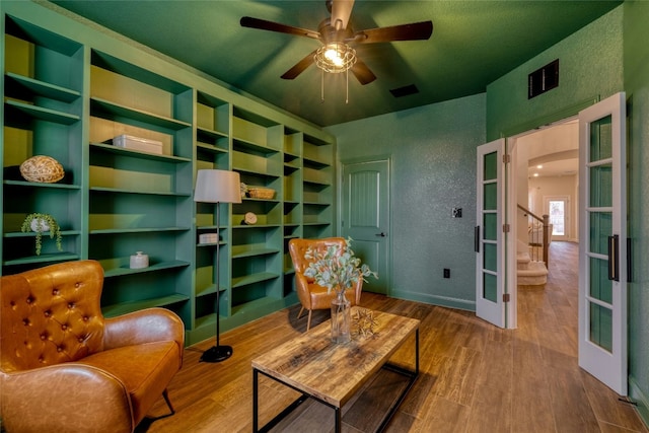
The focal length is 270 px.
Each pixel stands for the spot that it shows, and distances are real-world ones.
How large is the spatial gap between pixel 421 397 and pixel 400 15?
2.74 m

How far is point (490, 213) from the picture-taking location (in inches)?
120

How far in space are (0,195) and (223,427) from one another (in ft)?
6.20

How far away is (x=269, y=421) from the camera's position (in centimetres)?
157

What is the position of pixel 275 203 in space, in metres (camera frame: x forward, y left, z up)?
(3.55, 0.66, 0.18)

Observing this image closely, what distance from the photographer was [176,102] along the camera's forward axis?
2.64m

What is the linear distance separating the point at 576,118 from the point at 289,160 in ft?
10.4

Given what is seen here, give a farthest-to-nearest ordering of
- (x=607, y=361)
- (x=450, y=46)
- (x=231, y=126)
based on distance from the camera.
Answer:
(x=231, y=126)
(x=450, y=46)
(x=607, y=361)

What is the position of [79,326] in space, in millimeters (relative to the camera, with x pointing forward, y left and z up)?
(1572, 1447, -647)

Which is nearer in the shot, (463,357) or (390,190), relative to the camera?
(463,357)

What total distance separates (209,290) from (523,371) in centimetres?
285

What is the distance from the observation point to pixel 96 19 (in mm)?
2102

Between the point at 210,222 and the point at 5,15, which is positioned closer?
the point at 5,15

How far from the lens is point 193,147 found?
8.34 feet

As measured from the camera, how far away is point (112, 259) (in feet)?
7.46

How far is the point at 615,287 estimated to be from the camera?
185 cm

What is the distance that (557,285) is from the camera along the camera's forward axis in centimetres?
461

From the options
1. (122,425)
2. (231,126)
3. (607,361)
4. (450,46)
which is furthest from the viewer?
(231,126)

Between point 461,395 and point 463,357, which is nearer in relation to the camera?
point 461,395

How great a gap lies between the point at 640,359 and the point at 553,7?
248 cm

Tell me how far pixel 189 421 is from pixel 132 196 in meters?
1.88

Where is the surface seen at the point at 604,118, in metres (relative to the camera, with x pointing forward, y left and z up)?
(1.98, -2.09, 0.73)

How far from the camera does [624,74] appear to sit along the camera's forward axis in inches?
74.2
